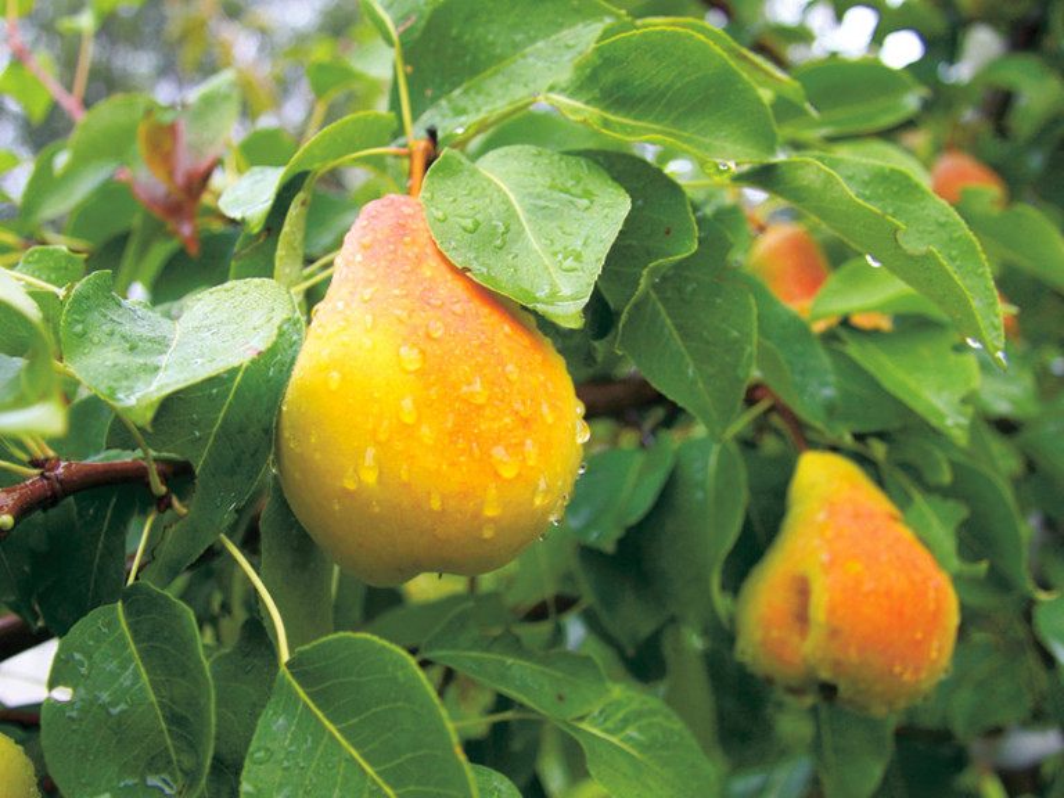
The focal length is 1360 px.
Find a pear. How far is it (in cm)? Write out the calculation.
Pixel: (424, 412)
Edge pixels: (380, 201), (455, 572)
Size in pixels = sqrt((455 - 380)^2 + (572 - 201)^2) = 379 px
Actual size: about 8.6 cm
Distance = focal length * actual size / size in pixels = 1360 * 8.6 / 379 = 30.9 cm
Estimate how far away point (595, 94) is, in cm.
36.1
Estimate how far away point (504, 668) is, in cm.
38.0
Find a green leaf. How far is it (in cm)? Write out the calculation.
Pixel: (894, 230)
Edge pixels: (788, 158), (999, 308)
Size in pixels = sqrt((999 - 788)^2 + (308 - 158)^2) = 259 px
Actual size: about 6.8 cm
Distance = focal length * actual size / size in pixels = 1360 * 6.8 / 259 = 35.7 cm
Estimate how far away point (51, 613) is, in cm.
35.5
